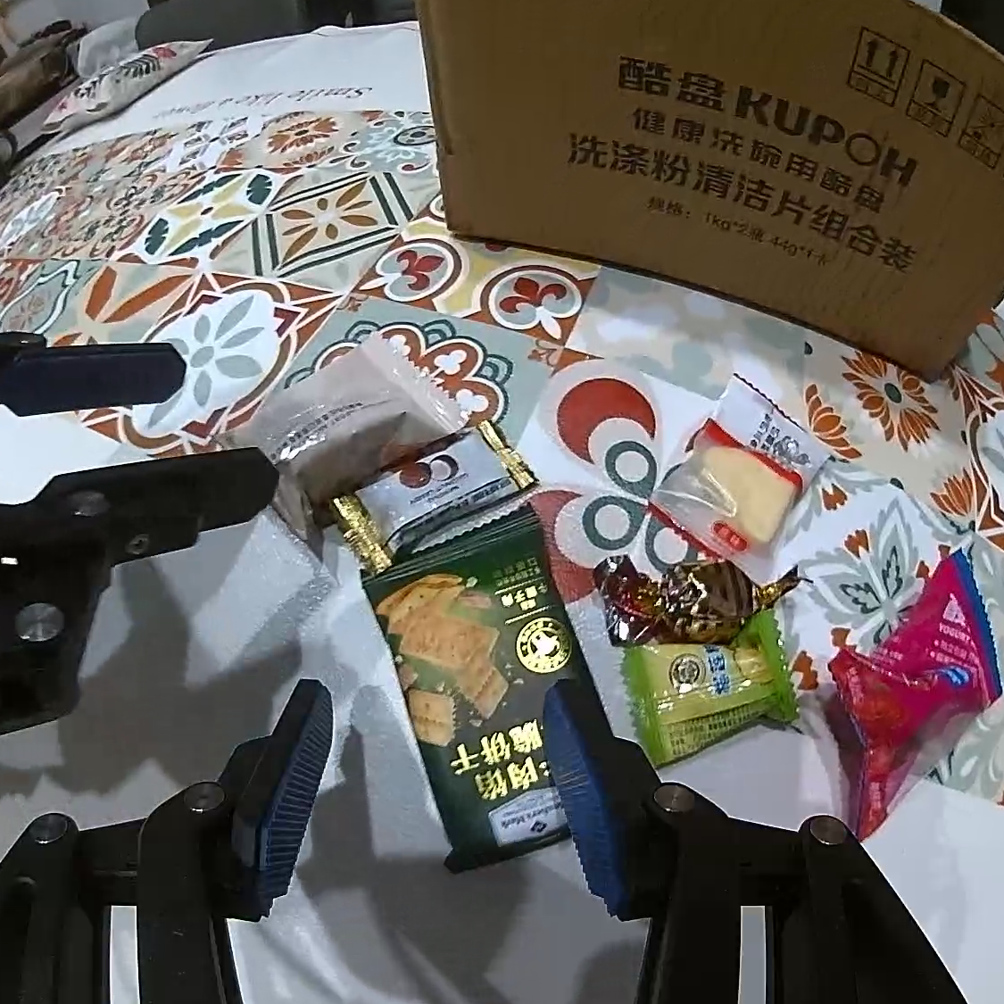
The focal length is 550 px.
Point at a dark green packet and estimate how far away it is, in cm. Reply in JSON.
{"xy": [471, 616], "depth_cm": 14.2}
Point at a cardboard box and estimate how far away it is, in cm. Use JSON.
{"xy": [729, 112], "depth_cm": 11.4}
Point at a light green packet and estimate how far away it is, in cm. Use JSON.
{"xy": [689, 692], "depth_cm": 12.6}
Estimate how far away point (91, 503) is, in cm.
8.2
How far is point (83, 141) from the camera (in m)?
0.416
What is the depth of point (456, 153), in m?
0.171
